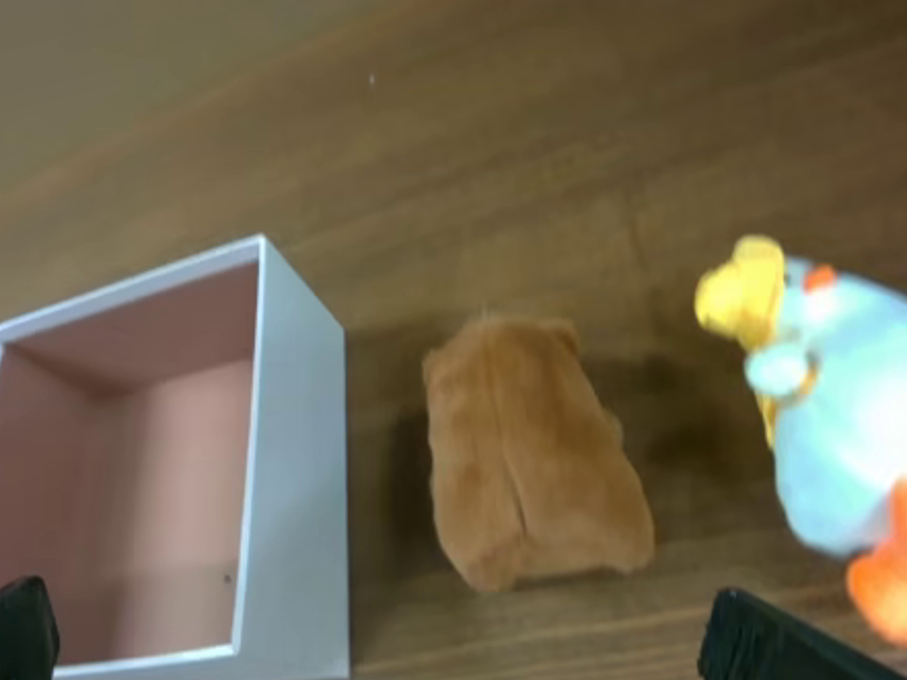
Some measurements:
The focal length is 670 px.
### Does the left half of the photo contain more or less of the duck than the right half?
Less.

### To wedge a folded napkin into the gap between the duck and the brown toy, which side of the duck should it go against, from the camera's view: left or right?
Left.

